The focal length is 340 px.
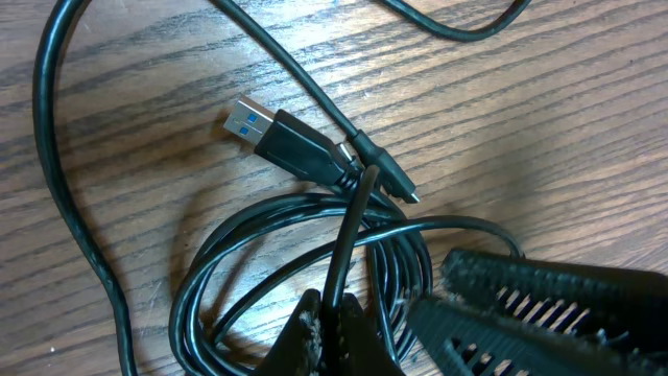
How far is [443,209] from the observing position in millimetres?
167

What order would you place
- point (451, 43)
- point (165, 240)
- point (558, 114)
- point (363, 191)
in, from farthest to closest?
point (558, 114) > point (451, 43) > point (165, 240) > point (363, 191)

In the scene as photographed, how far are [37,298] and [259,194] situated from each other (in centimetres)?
8.3

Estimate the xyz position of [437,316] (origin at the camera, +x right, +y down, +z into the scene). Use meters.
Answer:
(0.035, 0.044, 0.115)

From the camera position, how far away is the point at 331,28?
129 mm

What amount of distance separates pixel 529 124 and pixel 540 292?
8.6cm

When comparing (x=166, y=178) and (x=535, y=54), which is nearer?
(x=166, y=178)

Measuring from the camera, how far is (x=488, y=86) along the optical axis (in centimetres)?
15.9

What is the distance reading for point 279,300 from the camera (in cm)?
14.7

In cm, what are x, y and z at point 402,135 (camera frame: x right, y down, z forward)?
(3.0, -2.3, 14.9)

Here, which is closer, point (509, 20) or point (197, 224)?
point (197, 224)

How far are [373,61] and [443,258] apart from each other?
0.336 feet

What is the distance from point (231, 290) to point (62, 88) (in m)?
0.09

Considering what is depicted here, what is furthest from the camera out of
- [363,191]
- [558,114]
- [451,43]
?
[558,114]

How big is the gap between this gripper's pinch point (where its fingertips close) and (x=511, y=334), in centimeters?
5.5

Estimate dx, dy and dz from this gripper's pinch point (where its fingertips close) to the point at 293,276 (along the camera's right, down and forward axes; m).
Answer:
(-0.017, 0.004, 0.052)

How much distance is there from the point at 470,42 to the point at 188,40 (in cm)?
11.7

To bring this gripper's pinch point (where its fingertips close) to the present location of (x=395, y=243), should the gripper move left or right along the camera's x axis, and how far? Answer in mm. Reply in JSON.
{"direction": "right", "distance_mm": 27}

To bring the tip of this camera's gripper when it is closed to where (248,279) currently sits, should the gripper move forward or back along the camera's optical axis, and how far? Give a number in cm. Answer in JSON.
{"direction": "forward", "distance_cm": 4.5}

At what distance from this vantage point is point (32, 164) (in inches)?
4.21

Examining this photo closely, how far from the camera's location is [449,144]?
0.16 metres

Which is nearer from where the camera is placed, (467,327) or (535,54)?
(467,327)

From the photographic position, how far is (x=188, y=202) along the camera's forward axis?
4.95 inches

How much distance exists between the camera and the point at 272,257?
142 mm

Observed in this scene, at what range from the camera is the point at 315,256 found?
0.464ft

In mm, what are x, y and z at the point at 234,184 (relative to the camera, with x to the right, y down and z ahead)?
(-38, -2, 130)

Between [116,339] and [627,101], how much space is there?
28.2 cm
